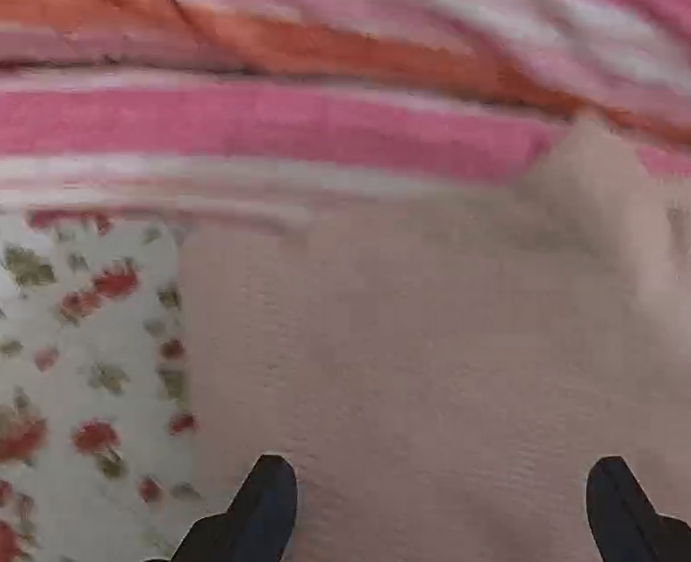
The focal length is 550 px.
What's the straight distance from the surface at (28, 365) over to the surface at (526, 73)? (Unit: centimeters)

27.1 cm

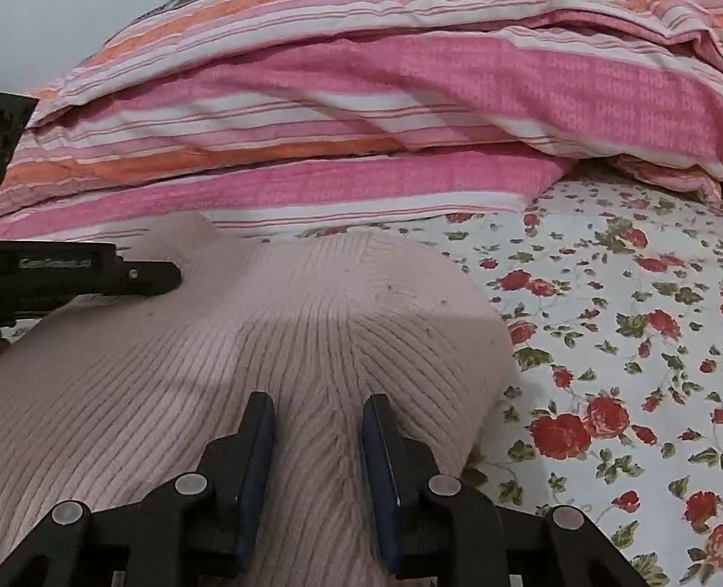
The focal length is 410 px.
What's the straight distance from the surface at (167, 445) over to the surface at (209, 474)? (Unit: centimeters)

3.4 cm

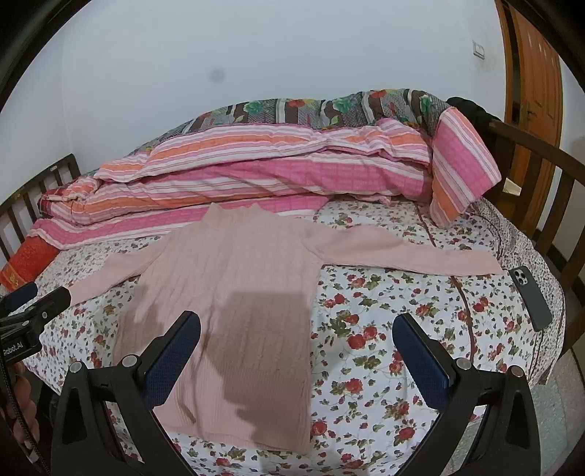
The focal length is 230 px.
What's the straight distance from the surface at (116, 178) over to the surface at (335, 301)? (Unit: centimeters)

73.3 cm

